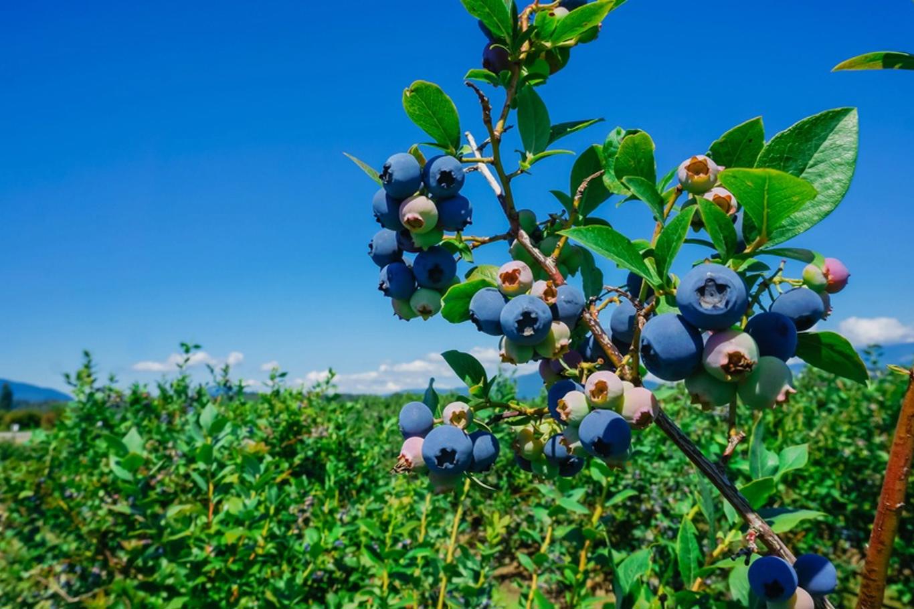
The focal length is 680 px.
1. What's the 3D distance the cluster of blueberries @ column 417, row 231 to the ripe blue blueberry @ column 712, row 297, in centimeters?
9.4 cm
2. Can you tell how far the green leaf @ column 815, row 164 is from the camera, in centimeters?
16.4 cm
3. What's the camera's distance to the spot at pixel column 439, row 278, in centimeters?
22.6 cm
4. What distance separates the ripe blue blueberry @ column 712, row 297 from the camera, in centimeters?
15.8 cm
